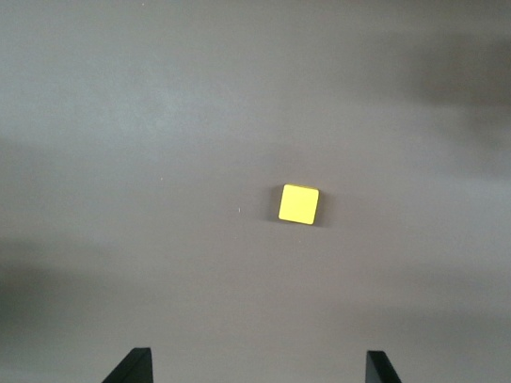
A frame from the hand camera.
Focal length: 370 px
remaining stroke from fingertips to the yellow block (centimeters) ... 36.4
sideways and up-down fingertip shift to the yellow block (centimeters) ... right: 3.3 / up: 5.7
